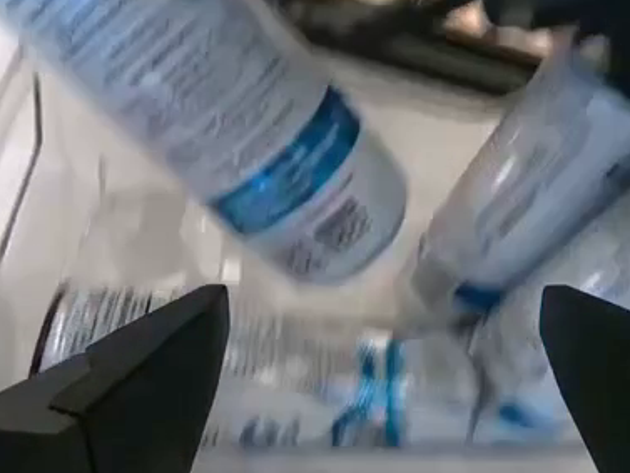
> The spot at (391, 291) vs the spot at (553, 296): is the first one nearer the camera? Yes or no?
No.
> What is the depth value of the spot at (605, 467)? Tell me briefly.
Looks like 8.5 cm.
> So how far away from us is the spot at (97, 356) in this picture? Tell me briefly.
About 7.4 cm.
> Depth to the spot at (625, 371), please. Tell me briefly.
Around 7.9 cm.
